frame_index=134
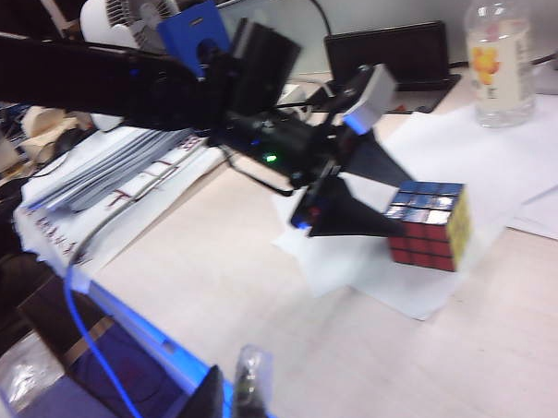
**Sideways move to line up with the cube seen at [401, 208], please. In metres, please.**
Looks like 0.125 metres to the right.

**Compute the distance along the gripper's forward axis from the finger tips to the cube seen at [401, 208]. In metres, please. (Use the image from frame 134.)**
0.266 metres or so.

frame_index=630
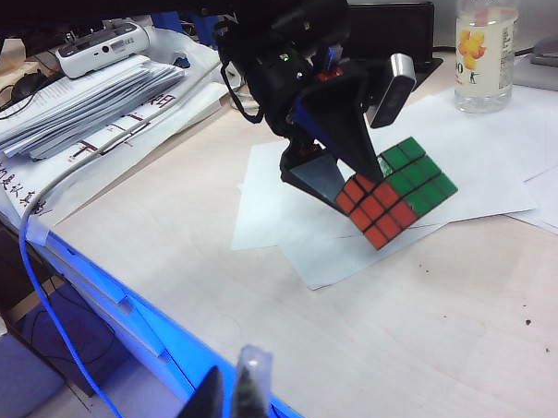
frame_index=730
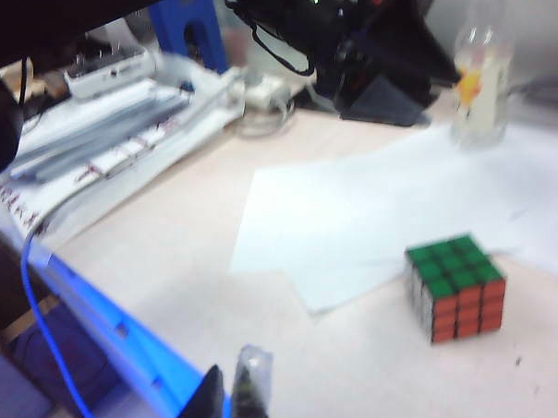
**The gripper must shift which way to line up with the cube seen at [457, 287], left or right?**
Looks like right.

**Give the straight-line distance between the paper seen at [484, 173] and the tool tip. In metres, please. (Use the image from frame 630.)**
0.427 metres from the fingertips.

